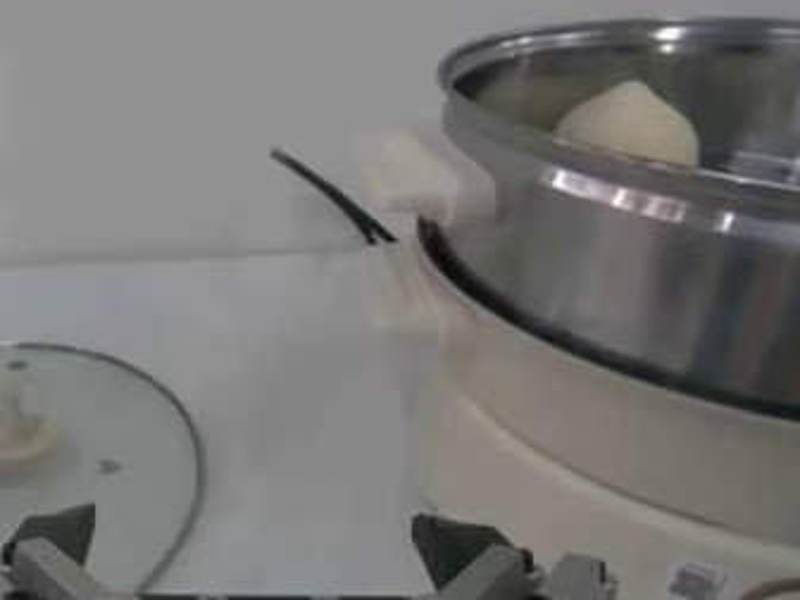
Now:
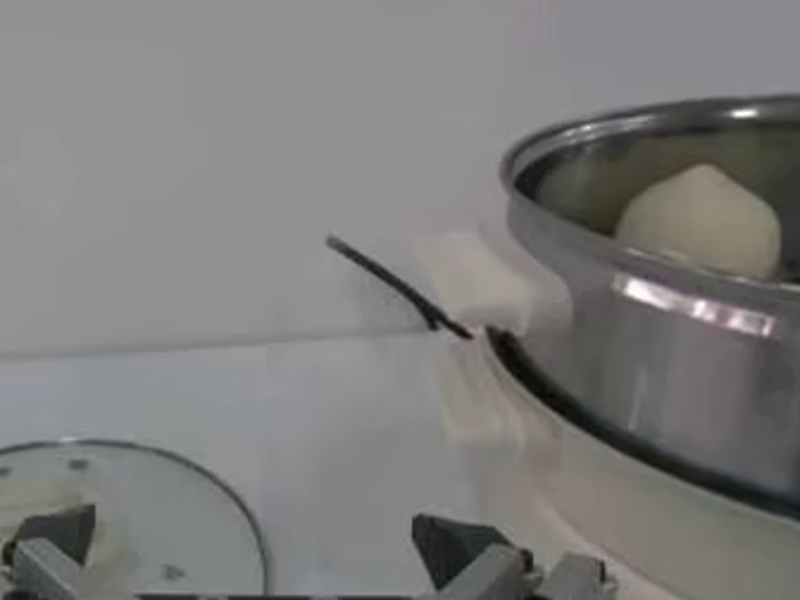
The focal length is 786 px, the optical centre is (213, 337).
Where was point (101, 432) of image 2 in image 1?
[41, 336]
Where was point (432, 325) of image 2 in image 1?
[367, 236]
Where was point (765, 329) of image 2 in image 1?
[677, 215]
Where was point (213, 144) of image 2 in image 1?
[160, 49]
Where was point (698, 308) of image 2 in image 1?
[618, 197]
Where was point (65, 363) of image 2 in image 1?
[5, 270]
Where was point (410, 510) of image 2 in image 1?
[342, 413]
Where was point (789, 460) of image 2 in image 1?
[690, 340]
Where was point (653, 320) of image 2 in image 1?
[575, 209]
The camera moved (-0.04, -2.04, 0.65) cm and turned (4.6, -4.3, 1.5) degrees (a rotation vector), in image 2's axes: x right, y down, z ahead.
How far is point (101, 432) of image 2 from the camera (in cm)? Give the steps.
Match in image 1: (41, 336)
Lens distortion: small
Corrected for the turn = (41, 336) rotated by (-4.6, 4.3, -1.5) degrees = (102, 403)
Parallax in y = 403 - 432 = -29 px
Pixels from centre = 403 - 337 = 66 px
Depth = (focal length × move down - pixels from centre × move ahead) / parallax = (786 × (-2.04) - 66 × 0.65) / (-29) = (-1603.44 - 42.9) / (-29) = -1646.34 / (-29) = 56.8 cm
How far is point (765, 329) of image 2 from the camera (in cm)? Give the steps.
Match in image 1: (677, 215)
Lens distortion: small
Corrected for the turn = (677, 215) rotated by (-4.6, 4.3, -1.5) degrees = (752, 261)
Parallax in y = 261 - 329 = -68 px
Pixels from centre = 261 - 337 = -76 px
Depth = (focal length × move down - pixels from centre × move ahead) / parallax = (786 × (-2.04) - (-76) × 0.65) / (-68) = (-1603.44 - (-49.4)) / (-68) = -1554.04 / (-68) = 22.9 cm
